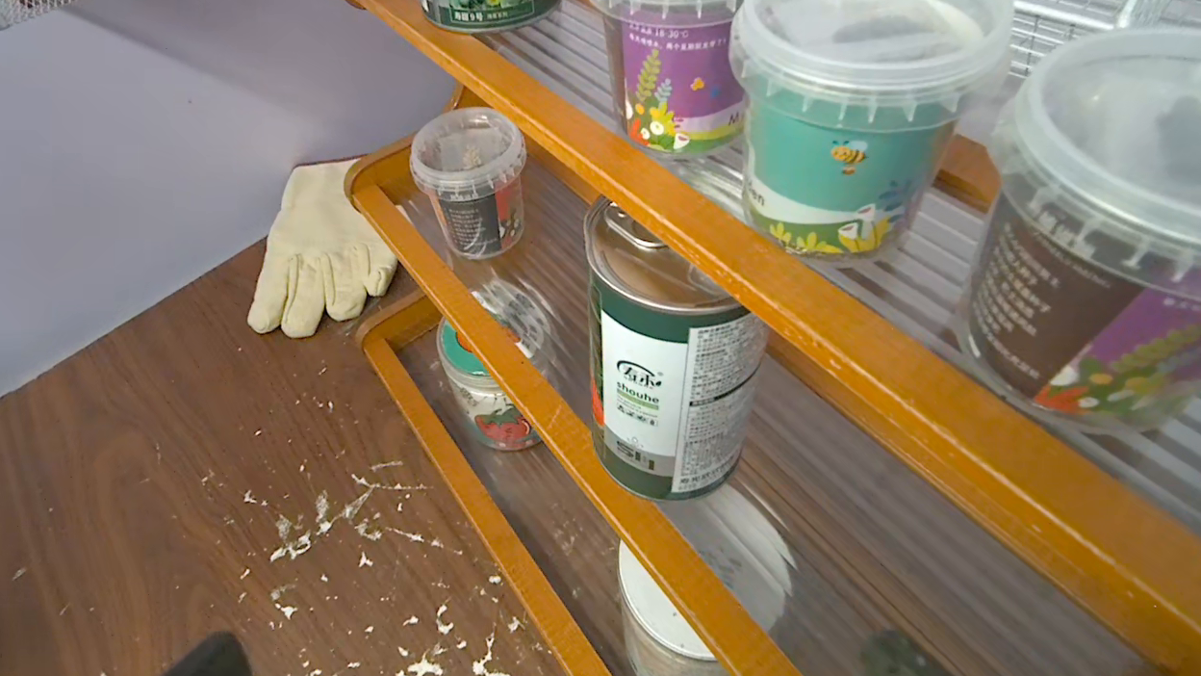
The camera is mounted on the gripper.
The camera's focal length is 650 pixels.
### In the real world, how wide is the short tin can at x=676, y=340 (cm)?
approx. 7 cm

